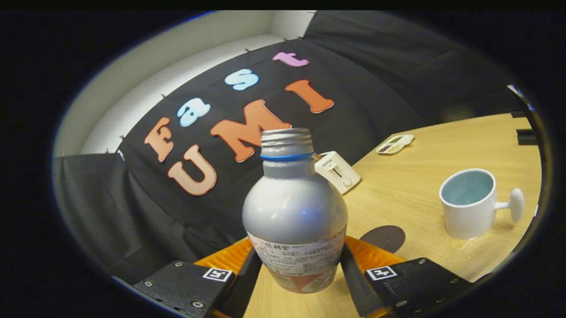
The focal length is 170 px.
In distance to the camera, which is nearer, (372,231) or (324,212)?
(324,212)

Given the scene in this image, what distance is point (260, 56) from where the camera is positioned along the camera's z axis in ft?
2.670

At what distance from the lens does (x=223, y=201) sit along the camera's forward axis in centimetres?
81.1

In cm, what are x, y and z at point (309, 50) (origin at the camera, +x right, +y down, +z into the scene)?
(13.9, -74.3, 81.3)

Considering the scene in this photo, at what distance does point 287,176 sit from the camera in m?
0.084

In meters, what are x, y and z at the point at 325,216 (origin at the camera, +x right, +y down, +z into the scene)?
(0.021, 0.032, 0.077)

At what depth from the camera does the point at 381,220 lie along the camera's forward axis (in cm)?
27.1

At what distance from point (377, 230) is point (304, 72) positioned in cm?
88.8

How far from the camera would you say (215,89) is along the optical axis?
812 millimetres

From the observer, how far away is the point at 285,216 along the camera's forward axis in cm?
7.6

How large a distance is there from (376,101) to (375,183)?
0.606 meters

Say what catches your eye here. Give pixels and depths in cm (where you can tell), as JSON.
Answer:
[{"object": "silver bottle", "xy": [294, 212], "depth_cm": 7.6}, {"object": "white cup", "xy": [468, 202]}, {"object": "wooden table", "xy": [417, 181], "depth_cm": 28.3}, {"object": "dark round coaster", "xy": [384, 238], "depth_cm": 22.1}]

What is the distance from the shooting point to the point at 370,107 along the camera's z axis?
0.792 m

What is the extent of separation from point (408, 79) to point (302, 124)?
2.063 ft

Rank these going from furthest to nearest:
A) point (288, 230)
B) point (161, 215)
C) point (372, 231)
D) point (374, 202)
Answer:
1. point (161, 215)
2. point (374, 202)
3. point (372, 231)
4. point (288, 230)

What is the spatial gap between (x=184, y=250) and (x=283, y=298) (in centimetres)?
80.0

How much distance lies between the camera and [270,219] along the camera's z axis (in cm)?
7.7

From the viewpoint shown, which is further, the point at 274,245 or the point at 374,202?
the point at 374,202
